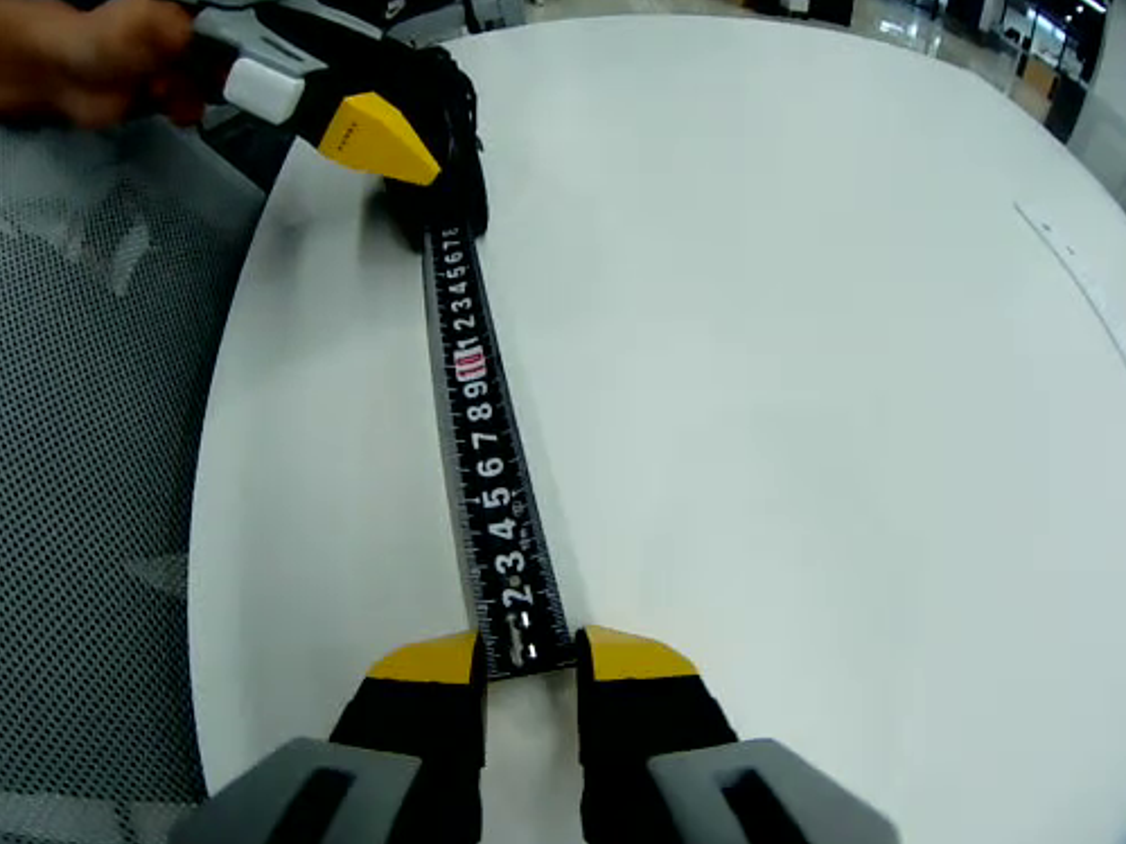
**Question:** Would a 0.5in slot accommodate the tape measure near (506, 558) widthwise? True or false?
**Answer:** False

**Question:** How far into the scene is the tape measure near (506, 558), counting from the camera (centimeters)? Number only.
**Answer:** 13

